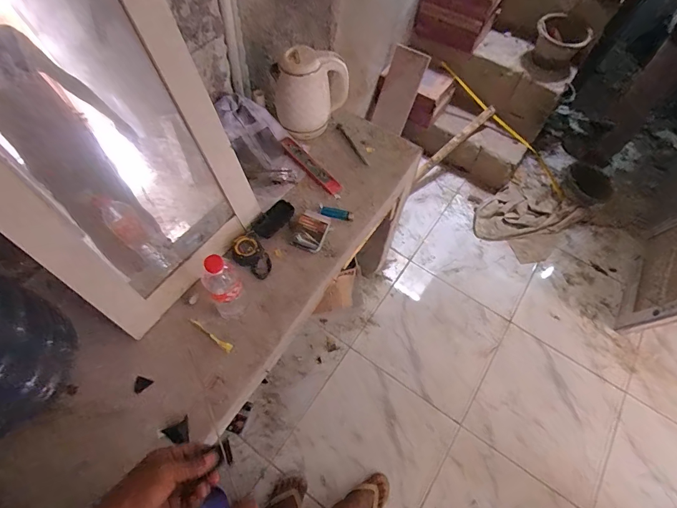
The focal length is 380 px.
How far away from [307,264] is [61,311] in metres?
0.48

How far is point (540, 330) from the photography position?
161.1cm

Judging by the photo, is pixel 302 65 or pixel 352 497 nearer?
pixel 302 65

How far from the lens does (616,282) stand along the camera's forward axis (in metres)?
1.72

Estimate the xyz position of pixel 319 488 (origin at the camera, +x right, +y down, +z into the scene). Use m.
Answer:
(-0.064, 0.775, 1.266)

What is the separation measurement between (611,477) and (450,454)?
0.58 metres

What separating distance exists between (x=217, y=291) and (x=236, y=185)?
0.27 m

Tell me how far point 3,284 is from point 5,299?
0.093 ft

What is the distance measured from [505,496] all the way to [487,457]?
0.12 metres

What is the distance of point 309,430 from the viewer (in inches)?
52.99

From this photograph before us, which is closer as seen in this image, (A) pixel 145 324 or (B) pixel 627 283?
(A) pixel 145 324

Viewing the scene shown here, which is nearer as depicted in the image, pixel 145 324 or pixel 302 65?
pixel 145 324

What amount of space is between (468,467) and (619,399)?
26.53 inches

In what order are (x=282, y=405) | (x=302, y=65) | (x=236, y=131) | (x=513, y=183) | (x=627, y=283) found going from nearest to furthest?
(x=302, y=65) < (x=236, y=131) < (x=282, y=405) < (x=627, y=283) < (x=513, y=183)

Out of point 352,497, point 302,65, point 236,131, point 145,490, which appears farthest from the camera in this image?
point 352,497

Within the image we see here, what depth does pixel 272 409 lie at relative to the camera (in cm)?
136.9

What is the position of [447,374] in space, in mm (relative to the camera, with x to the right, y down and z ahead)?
(421, 469, 1485)

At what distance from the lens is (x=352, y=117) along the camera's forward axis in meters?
1.14

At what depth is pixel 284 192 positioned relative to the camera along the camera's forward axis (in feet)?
3.17

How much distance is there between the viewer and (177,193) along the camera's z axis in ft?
2.45

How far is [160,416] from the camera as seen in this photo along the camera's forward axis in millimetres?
720

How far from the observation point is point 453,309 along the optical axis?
1.63 metres

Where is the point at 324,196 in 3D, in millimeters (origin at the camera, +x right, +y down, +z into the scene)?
(-37, -146, 978)
